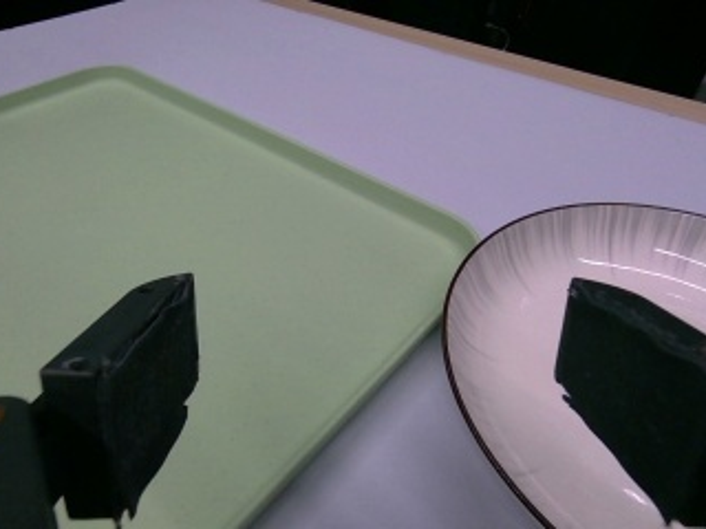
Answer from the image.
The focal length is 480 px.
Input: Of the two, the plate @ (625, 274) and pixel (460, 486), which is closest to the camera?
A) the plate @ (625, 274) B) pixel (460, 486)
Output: B)
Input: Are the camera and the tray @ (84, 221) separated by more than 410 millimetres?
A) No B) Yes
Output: A)
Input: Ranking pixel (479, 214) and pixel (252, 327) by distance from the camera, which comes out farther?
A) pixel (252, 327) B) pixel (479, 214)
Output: B)
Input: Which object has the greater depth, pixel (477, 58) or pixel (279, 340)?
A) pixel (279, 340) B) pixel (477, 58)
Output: B)
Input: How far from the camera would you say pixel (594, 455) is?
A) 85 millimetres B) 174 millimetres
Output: B)
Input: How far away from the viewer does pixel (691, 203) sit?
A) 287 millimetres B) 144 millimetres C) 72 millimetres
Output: A)
